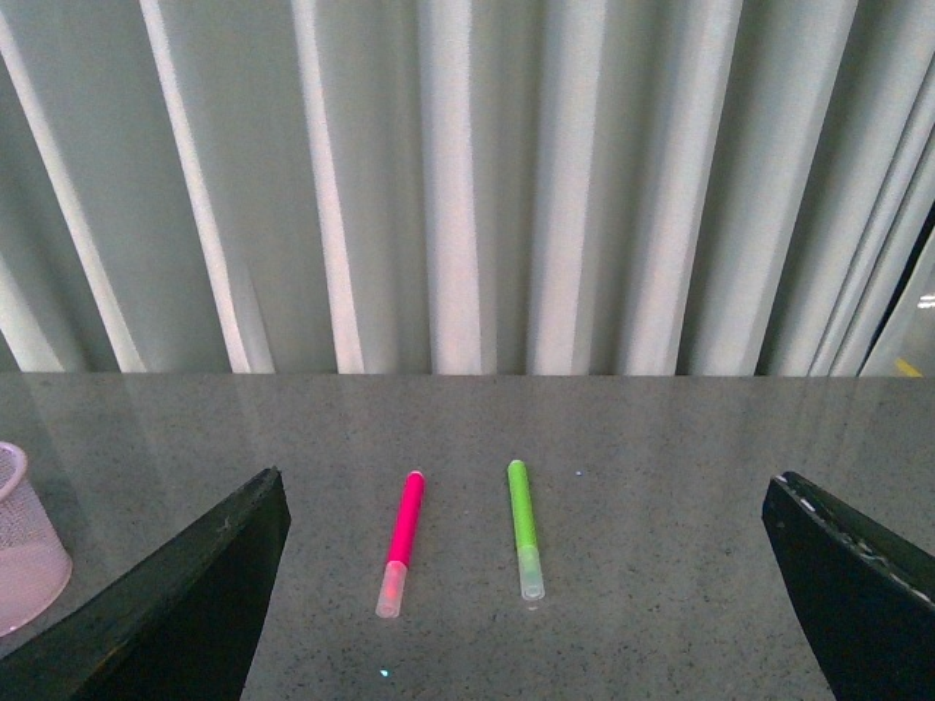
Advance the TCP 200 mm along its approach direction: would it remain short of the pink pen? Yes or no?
yes
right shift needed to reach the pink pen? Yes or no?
no
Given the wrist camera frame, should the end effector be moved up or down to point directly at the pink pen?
down
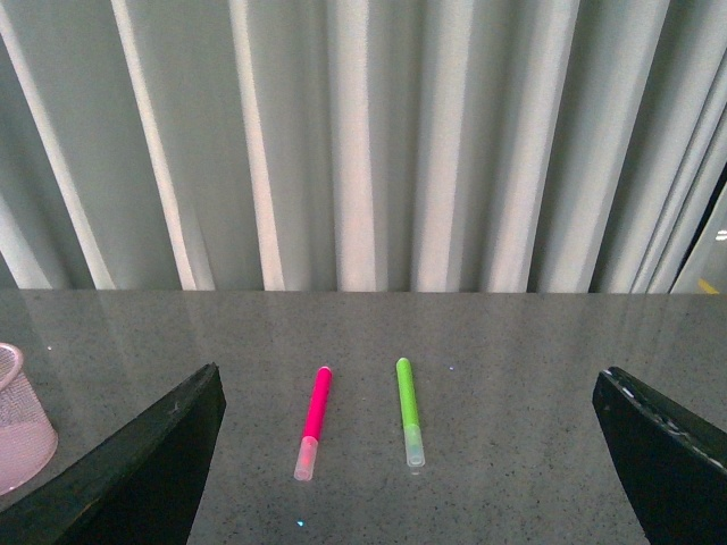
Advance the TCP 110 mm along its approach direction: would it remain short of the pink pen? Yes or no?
yes
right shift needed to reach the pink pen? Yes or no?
no
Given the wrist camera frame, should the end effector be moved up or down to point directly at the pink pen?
down
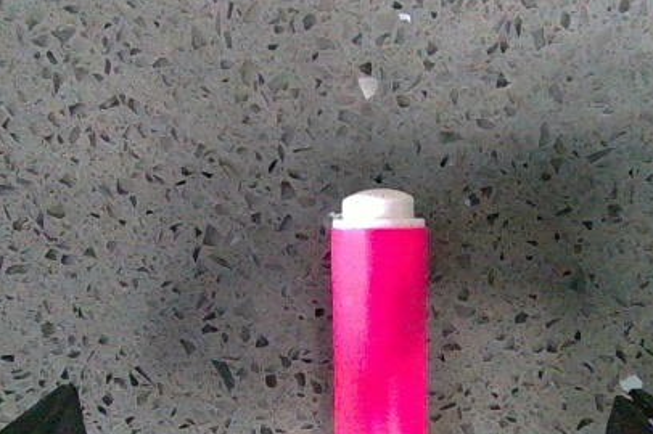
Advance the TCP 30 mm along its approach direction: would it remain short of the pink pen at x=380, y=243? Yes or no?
no
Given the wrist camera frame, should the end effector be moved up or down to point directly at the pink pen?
up
